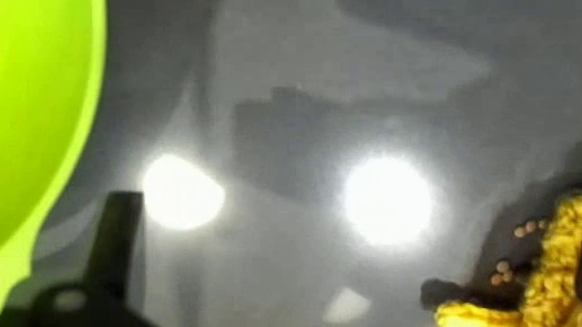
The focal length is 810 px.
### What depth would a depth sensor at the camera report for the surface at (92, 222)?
Measured from the camera, the surface at (92, 222) is 12.6 inches away.

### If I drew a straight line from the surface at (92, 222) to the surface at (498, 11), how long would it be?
The straight-line distance between the surface at (92, 222) and the surface at (498, 11) is 7.1 inches.

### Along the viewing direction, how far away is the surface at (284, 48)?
Looking through the camera, the surface at (284, 48) is about 12.3 inches away.

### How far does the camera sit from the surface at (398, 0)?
The camera depth at the surface at (398, 0) is 12.4 inches.

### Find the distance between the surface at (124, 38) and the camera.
The distance between the lens and the surface at (124, 38) is 11.8 inches.

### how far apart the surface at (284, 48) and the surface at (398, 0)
The direct distance between the surface at (284, 48) and the surface at (398, 0) works out to 1.9 inches.

